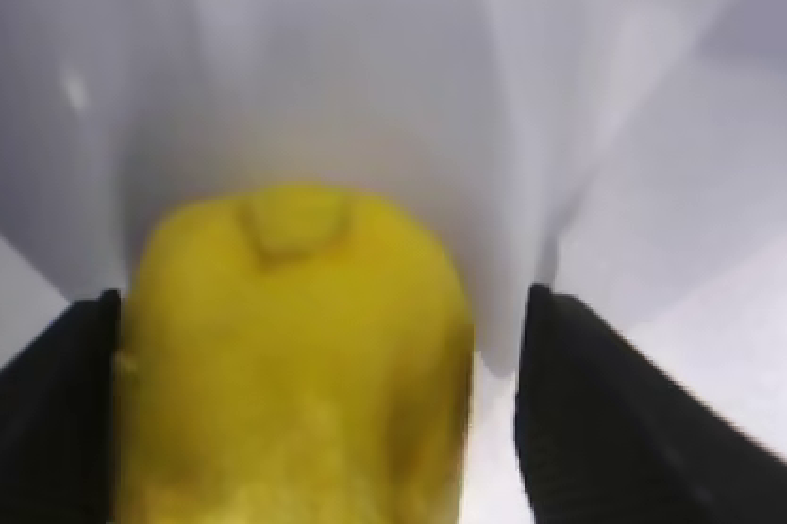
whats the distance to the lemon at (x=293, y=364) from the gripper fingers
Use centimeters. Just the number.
1.9
